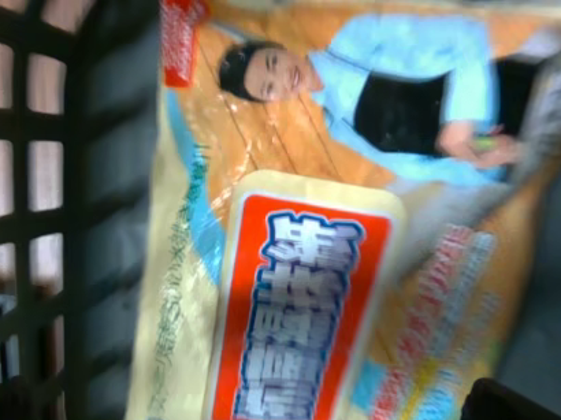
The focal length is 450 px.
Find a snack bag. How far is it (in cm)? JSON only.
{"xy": [409, 101], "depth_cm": 11.6}
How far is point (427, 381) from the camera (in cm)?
14.7
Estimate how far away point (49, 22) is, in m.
0.148
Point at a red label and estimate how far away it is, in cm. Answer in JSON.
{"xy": [300, 289], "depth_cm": 13.7}
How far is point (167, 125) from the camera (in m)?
0.135
